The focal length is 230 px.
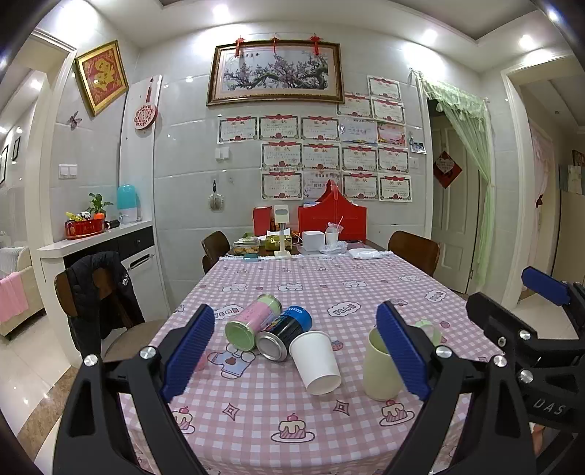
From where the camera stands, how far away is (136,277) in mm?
1228

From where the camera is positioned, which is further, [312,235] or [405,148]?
[405,148]

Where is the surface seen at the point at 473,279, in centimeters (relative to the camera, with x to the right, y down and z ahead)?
(197.8, 38.4, 188.6)

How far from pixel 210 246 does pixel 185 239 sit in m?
0.60

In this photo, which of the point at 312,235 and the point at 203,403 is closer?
the point at 203,403

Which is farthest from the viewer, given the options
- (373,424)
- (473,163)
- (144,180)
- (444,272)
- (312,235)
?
(444,272)

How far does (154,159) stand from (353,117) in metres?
1.51

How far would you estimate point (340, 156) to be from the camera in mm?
1454

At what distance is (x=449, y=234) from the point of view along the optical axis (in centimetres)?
213.6

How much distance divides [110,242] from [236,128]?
1100 millimetres

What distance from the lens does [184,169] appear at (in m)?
1.41

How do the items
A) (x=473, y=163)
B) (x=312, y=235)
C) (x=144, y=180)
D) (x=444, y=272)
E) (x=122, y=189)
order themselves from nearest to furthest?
(x=312, y=235)
(x=122, y=189)
(x=144, y=180)
(x=473, y=163)
(x=444, y=272)

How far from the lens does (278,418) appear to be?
24.2 cm

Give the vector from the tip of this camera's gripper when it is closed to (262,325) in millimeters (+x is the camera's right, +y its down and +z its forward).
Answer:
(-61, 120, 281)

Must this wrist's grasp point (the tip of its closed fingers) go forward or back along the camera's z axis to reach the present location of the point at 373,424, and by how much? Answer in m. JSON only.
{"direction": "forward", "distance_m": 0.088}

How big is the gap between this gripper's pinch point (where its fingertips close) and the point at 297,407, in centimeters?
24.1

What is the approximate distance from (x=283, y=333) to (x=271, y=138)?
1364mm

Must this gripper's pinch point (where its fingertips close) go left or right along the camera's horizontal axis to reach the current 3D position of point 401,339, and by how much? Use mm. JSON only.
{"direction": "right", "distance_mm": 47}

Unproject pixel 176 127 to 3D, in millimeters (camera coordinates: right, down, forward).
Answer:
(-870, -865, 1338)

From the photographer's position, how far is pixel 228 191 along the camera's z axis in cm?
146.7

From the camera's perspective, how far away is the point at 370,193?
4.982 ft

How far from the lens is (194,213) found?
1486 millimetres

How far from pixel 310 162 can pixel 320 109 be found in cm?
40.6

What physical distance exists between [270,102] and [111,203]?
135.6 centimetres

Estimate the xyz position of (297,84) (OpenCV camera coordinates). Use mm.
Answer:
(21, -1141, 1310)

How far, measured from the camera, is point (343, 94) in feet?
4.40

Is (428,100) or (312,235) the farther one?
(428,100)
